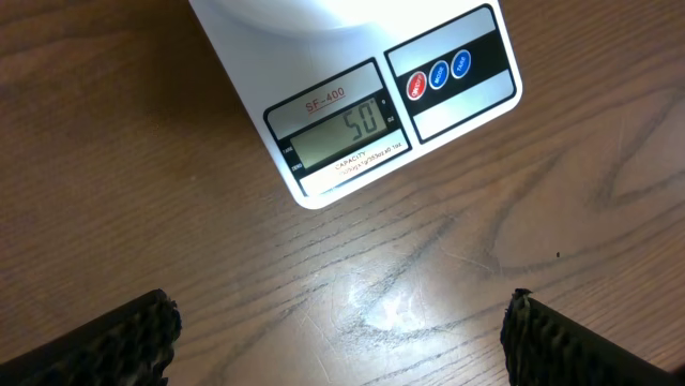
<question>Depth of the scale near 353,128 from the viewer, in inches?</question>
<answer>7.5 inches</answer>
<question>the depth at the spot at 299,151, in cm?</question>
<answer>18.8 centimeters</answer>
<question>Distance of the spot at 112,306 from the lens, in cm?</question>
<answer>20.2 centimeters</answer>
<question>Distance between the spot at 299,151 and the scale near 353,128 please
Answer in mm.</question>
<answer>33 millimeters</answer>
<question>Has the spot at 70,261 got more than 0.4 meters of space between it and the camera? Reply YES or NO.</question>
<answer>NO</answer>
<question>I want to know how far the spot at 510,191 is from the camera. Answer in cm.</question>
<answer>23.0 centimeters</answer>
